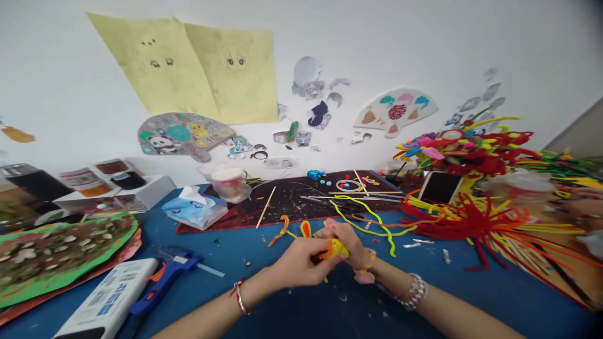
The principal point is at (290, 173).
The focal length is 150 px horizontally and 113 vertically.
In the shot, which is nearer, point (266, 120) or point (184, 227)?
point (184, 227)

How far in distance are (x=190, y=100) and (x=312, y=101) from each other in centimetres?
38.5

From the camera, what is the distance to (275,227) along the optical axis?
0.40 metres

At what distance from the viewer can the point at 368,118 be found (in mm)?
566

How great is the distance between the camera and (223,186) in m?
0.44

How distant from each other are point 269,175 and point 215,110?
1.213 feet

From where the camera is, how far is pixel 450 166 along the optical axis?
44.1cm

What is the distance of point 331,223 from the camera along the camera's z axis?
245 millimetres

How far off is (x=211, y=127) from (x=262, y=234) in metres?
0.48

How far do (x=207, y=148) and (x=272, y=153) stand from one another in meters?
0.24

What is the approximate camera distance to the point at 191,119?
0.49 metres

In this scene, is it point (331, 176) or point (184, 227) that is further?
point (331, 176)

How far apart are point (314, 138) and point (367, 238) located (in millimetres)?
467

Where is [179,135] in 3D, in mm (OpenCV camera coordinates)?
(-385, -173, 517)

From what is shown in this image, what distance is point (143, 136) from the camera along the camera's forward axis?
0.51 meters

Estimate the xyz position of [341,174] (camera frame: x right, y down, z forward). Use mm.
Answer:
(222, 9, 643)

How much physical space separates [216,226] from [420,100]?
0.89 m

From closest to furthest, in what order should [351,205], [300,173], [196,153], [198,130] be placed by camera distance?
[351,205]
[198,130]
[196,153]
[300,173]

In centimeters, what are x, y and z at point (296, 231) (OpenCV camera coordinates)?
(1.7, 20.0, 38.5)

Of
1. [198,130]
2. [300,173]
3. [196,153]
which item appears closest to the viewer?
[198,130]

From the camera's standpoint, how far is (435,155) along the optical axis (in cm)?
39.2

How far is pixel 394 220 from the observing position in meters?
0.41

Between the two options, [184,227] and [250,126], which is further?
[250,126]
